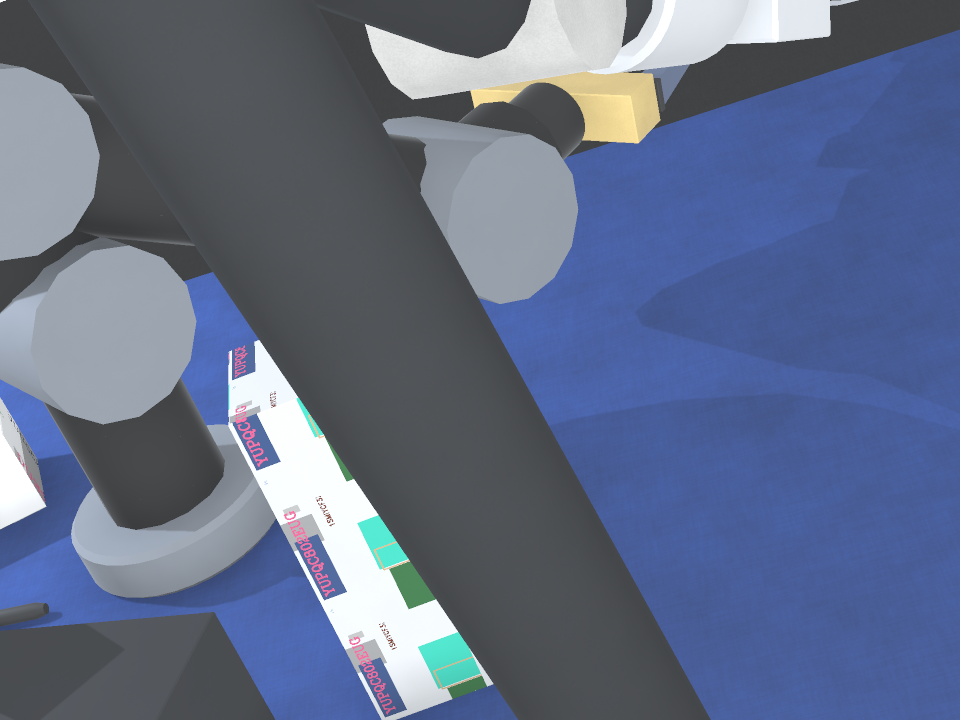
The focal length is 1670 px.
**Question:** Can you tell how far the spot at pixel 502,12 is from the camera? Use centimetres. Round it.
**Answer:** It's 57 centimetres away.

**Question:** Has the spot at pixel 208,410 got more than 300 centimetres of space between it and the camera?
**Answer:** no

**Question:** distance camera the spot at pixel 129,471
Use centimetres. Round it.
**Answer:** Maybe 102 centimetres.

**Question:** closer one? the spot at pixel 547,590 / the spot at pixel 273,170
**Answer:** The spot at pixel 273,170, by the look of it.

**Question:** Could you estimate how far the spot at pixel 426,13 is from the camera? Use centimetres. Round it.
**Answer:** It's about 53 centimetres away.

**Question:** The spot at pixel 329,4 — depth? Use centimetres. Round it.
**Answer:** Approximately 49 centimetres.

